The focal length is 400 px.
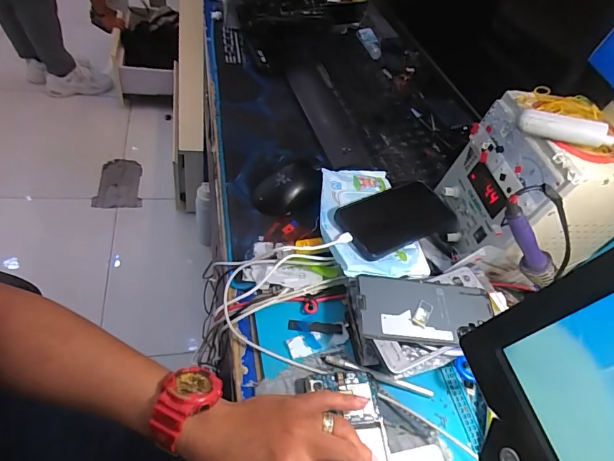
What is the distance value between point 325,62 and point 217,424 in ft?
2.194

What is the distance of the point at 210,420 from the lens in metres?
0.351

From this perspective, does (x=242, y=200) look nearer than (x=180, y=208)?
Yes

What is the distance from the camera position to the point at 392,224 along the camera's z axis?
52.1cm

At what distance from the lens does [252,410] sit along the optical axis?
364 mm

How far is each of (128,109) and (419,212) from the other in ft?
5.781

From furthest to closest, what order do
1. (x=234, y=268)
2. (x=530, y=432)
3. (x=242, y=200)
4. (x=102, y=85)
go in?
(x=102, y=85) → (x=242, y=200) → (x=234, y=268) → (x=530, y=432)

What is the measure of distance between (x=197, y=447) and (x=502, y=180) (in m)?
0.412

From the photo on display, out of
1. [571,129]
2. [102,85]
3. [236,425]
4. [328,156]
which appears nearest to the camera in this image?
[236,425]

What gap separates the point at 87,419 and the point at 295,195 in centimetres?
40.1

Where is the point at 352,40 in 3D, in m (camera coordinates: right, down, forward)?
(0.099, -0.412, 0.874)

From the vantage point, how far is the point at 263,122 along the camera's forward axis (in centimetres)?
67.8

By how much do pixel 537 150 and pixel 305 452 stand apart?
1.211 feet

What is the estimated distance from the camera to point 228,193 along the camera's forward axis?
0.569m

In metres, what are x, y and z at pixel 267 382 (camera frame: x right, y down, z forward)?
(-0.040, 0.155, 0.410)

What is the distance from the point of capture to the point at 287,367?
42.2 centimetres

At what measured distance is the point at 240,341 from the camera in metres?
0.439

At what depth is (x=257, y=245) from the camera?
51.7 cm

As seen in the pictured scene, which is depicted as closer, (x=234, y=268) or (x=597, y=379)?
(x=597, y=379)

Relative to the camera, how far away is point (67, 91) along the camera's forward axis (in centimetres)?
182.6

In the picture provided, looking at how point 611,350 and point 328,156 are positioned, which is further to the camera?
point 328,156

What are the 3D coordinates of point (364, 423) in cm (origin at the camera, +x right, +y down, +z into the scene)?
(5.5, 18.4, 38.5)

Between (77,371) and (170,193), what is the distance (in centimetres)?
175.2
